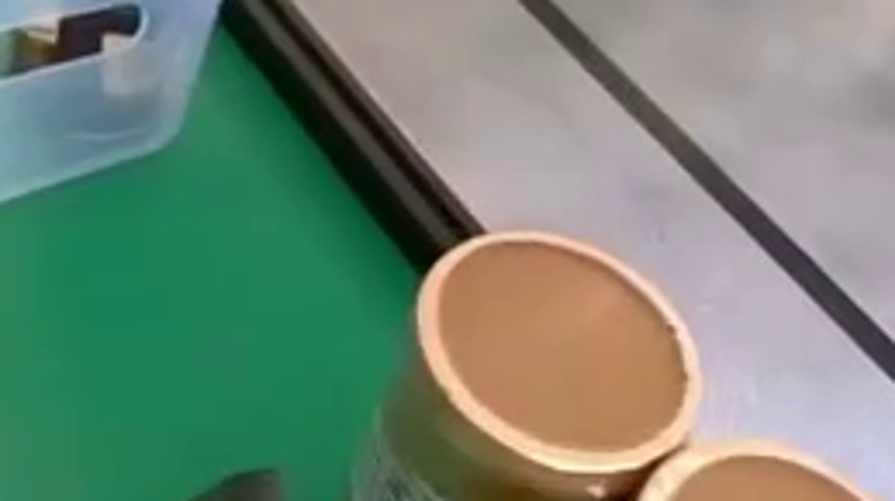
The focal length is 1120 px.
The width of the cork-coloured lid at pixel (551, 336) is 0.06 metres.
